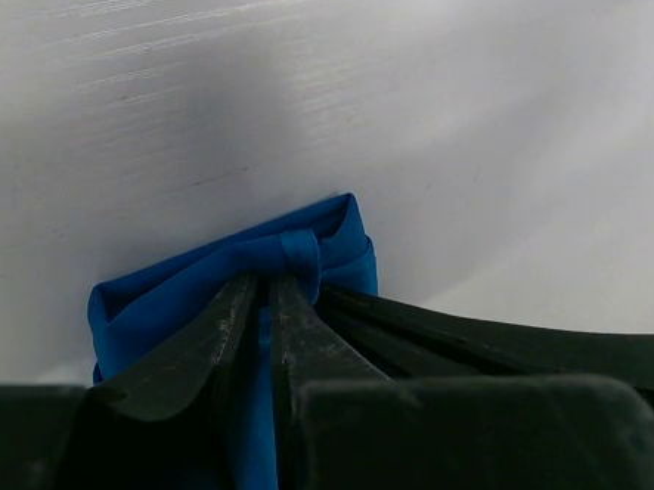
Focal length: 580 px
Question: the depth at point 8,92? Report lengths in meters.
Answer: 0.104 m

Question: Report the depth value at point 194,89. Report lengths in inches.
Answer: 4.9 in

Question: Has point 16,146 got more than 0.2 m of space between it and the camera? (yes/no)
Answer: No

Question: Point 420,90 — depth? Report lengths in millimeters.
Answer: 162 mm

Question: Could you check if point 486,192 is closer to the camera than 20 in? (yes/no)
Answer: Yes

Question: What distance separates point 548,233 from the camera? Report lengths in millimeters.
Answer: 234 mm

